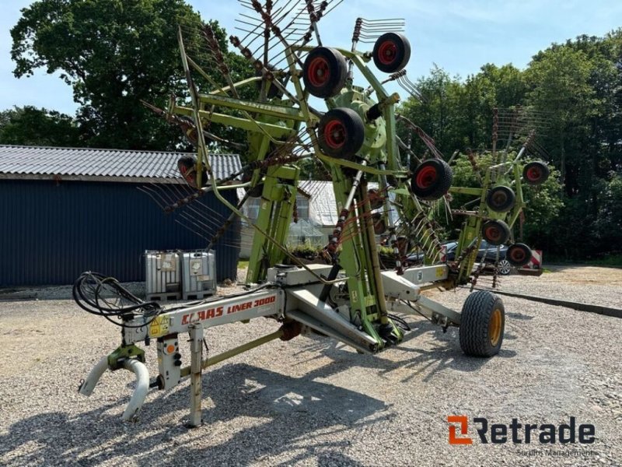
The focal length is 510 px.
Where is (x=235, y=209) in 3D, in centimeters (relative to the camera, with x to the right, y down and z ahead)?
(-72, -22, 482)

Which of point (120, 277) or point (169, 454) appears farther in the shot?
point (120, 277)

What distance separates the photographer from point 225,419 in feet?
15.8

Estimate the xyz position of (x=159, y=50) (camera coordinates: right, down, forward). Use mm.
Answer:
(-8649, -10427, 29188)

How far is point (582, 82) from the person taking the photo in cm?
2973

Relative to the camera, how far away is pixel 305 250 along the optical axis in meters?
18.0

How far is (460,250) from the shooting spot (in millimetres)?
9531

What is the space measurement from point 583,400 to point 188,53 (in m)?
5.90

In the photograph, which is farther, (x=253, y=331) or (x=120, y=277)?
(x=120, y=277)

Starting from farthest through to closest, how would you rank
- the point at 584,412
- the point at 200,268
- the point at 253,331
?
1. the point at 200,268
2. the point at 253,331
3. the point at 584,412

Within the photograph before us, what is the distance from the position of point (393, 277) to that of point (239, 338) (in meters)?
2.79

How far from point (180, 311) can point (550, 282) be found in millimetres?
15288

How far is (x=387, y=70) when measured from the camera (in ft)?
20.0

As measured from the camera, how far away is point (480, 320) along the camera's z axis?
6617mm

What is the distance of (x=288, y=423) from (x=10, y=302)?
31.0ft

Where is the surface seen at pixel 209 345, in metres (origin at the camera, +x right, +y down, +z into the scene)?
(-1.51, 1.66, 7.60)

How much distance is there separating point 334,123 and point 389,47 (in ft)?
6.25

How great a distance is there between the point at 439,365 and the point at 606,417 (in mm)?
2038

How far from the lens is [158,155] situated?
1689 centimetres

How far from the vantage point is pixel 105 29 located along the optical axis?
27688 mm

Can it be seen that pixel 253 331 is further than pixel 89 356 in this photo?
Yes

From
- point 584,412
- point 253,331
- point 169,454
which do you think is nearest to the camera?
point 169,454

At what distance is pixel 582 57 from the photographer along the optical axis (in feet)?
106
